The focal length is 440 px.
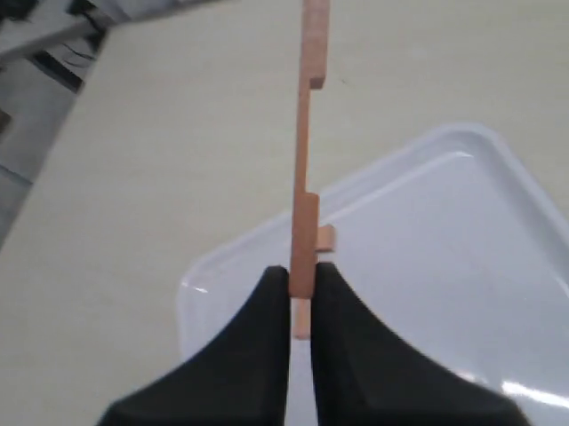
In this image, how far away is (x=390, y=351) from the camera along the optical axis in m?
0.073

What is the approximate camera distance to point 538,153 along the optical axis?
268mm

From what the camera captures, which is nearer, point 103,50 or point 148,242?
point 148,242

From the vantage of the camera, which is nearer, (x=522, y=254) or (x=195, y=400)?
(x=195, y=400)

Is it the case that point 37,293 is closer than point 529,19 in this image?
No

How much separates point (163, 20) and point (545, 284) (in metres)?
0.585

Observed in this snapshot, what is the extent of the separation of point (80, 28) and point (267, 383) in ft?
2.842

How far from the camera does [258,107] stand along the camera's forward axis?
42.7 cm

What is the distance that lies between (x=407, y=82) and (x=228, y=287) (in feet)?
0.698

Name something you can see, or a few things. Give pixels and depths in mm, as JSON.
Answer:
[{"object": "stick", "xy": [304, 240], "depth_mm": 111}, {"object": "tray", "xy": [444, 266], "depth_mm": 263}]

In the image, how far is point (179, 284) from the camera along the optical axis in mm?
365

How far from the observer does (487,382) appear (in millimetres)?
224

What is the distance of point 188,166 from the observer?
43.7 centimetres

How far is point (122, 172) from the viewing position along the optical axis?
0.492 meters

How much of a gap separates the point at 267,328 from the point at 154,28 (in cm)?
63.8

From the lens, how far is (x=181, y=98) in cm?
50.5

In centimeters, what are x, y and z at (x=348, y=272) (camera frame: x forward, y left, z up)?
(29.2, -4.3, -5.2)

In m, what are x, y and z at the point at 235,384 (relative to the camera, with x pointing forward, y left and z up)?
(0.062, 0.007, -0.026)
